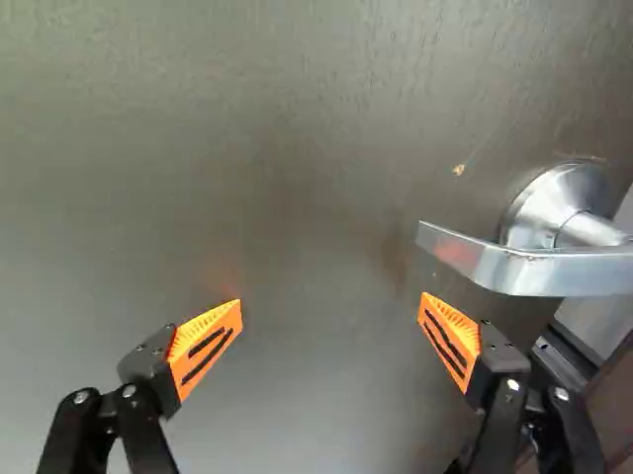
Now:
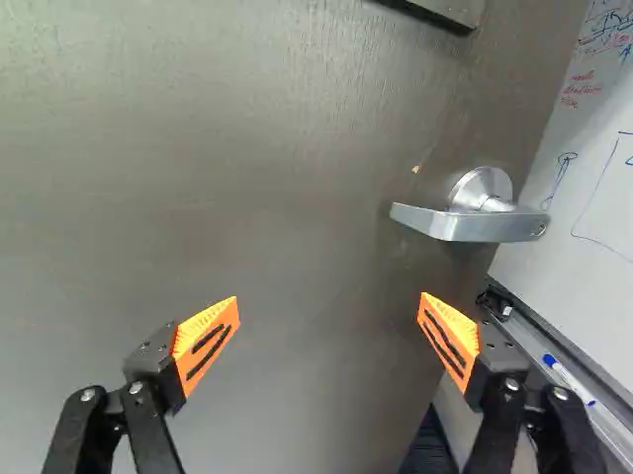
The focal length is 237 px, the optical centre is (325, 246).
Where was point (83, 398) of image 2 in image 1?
on the gripper
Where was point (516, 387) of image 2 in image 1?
on the gripper
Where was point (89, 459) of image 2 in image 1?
on the gripper
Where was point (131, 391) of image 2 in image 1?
on the gripper
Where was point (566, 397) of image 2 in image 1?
on the gripper
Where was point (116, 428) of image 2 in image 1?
on the gripper
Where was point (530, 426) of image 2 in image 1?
on the gripper
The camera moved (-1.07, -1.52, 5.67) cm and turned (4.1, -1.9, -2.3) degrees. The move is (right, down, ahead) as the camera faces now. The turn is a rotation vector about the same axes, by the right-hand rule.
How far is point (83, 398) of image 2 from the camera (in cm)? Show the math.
Same point in image 1: it moves with the camera, so can't triangulate
Estimated depth ≈ 9.6 cm
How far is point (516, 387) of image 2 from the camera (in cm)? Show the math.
Same point in image 1: it moves with the camera, so can't triangulate
Estimated depth ≈ 10.2 cm
